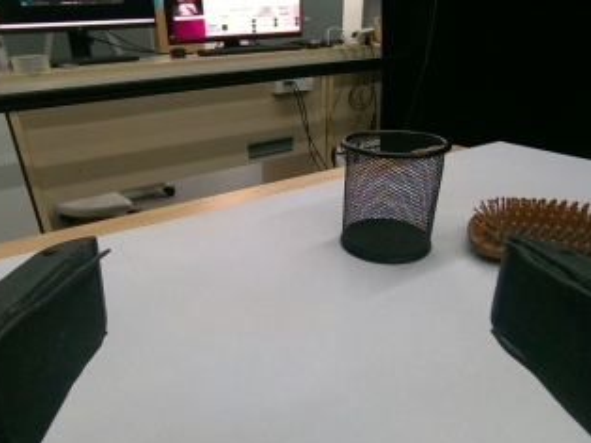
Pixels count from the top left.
If the arm carries something sideways from the cup to the wooden hairbrush, which direction does it move across the picture, right or left?
Answer: right
If the image were rotated 180 degrees, which side of the wooden hairbrush would the cup be on, right or left?
Answer: right
